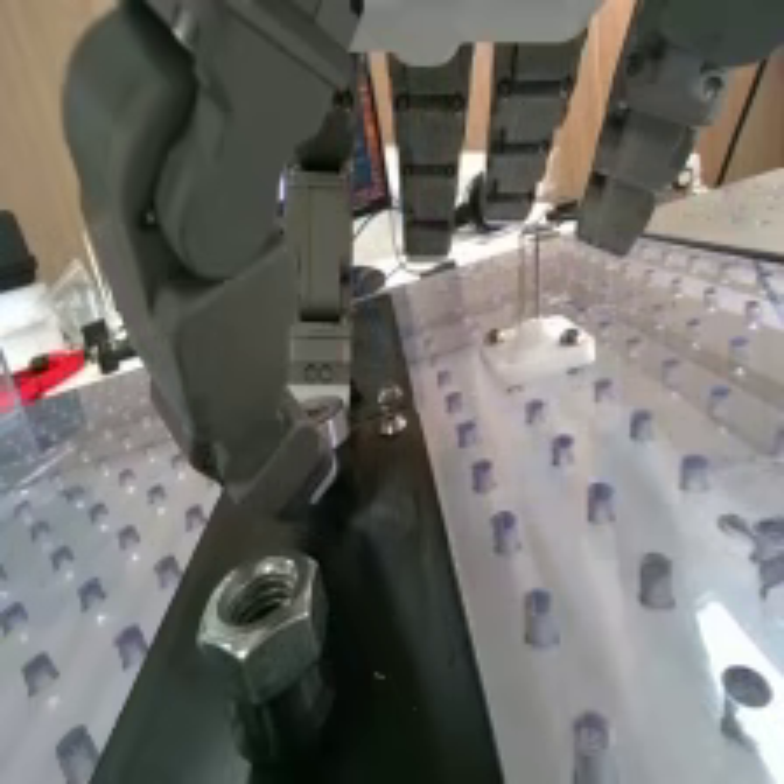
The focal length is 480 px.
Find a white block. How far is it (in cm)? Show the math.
Location: (540, 355)
Edges: (490, 364), (586, 332)
Size in the image = √((586 − 490)² + (364 − 332)²) = 101 px
Actual size ≈ 3.8 cm
Depth = focal length × actual size ÷ size in the image = 480 × 3.8 ÷ 101 = 18.1 cm
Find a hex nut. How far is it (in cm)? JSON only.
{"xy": [246, 656], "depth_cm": 7.0}
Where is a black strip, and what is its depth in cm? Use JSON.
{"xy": [393, 656], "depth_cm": 8.7}
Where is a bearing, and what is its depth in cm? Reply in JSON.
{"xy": [327, 418], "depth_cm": 14.0}
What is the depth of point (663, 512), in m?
0.110
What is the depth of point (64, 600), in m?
0.146
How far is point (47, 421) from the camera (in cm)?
34.2
